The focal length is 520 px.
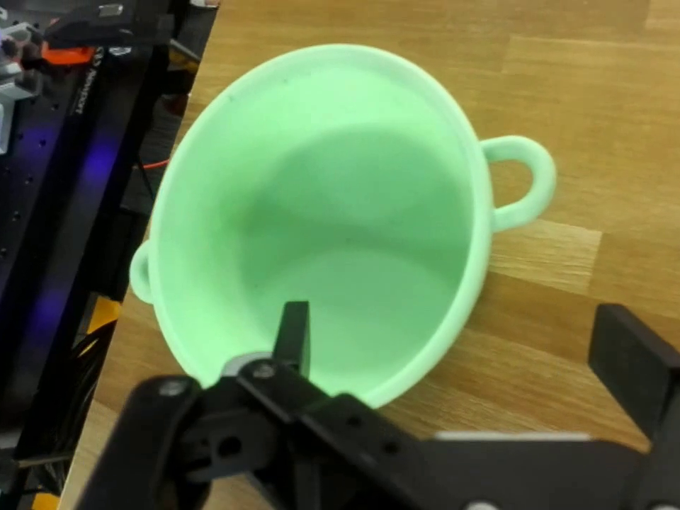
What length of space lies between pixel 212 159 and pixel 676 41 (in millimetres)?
203

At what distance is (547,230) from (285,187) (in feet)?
0.417

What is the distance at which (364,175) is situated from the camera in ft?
0.814

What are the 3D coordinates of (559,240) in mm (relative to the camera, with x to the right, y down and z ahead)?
(92, -6, 215)

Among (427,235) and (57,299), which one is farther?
(57,299)

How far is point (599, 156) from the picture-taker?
0.213 meters

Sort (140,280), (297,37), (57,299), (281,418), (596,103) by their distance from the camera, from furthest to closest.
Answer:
(57,299), (297,37), (140,280), (596,103), (281,418)

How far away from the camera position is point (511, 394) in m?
0.214

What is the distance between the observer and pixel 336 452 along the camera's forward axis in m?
0.085

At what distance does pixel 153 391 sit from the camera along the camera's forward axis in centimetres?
10.6

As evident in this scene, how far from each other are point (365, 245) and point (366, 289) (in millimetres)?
21

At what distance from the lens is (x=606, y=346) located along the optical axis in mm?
150

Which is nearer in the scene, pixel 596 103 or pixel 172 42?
pixel 596 103

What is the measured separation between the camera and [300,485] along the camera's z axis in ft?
0.322

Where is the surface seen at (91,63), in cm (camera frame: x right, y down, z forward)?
(-15.7, -12.1, 33.4)

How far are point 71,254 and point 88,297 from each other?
28mm

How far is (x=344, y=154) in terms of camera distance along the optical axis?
253mm

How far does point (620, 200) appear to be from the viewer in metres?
0.207

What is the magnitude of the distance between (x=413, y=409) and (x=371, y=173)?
0.361 ft

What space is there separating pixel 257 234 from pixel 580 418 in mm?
170

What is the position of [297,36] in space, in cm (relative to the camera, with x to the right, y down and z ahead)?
(-2.3, -12.2, 29.2)

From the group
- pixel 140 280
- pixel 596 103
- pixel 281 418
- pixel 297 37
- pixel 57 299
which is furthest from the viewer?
pixel 57 299
